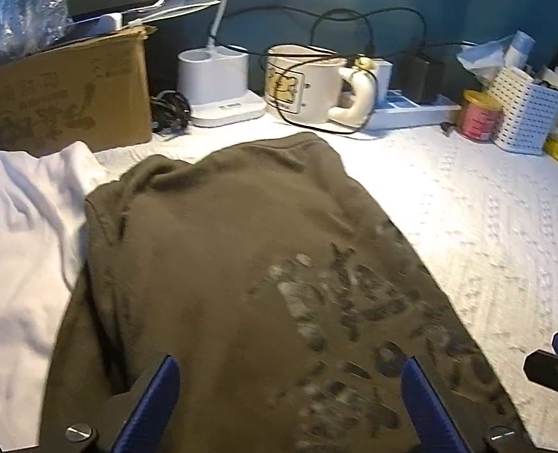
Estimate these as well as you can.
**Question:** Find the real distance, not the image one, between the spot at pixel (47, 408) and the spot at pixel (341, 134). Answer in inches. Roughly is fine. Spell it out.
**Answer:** Sixteen inches.

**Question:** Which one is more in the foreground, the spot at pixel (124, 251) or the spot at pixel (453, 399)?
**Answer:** The spot at pixel (453, 399).

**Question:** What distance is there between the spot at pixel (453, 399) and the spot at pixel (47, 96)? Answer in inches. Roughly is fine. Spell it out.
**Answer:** Fifteen inches.

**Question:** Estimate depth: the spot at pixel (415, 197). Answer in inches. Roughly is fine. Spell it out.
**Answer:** Thirteen inches.

